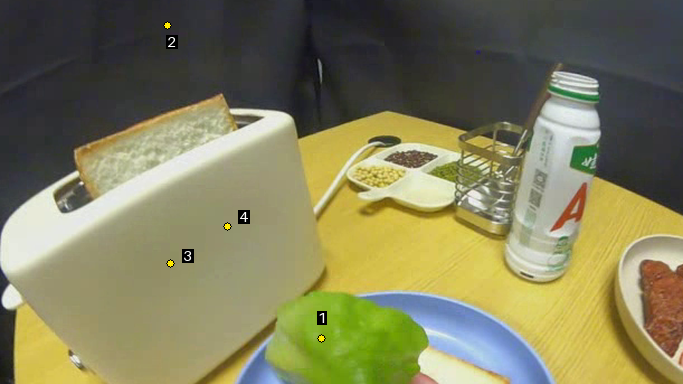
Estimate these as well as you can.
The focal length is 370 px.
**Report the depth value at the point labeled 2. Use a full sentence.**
The point labeled 2 sits 29.4 in from the camera.

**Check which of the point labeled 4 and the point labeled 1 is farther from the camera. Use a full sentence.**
Looking at the point labeled 4 and the point labeled 1, the one further back is the point labeled 4.

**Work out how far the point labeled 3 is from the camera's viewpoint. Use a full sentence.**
From the viewpoint of this photo, the point labeled 3 is 7.8 in away.

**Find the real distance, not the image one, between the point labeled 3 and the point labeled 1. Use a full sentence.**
Measured point to point, the point labeled 3 and the point labeled 1 are 4.3 in apart.

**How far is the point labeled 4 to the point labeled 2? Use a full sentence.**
In the real scene, the point labeled 4 and the point labeled 2 are separated by 32.2 in, point to point.

